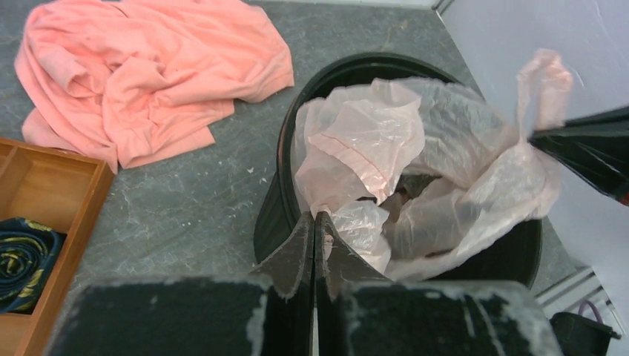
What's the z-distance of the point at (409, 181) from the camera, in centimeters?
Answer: 31
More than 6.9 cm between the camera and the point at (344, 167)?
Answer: Yes.
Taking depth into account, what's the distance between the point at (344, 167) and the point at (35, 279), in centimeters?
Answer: 33
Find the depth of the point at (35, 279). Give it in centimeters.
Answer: 30
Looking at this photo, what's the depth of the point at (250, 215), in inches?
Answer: 18
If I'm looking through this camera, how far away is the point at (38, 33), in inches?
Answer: 16
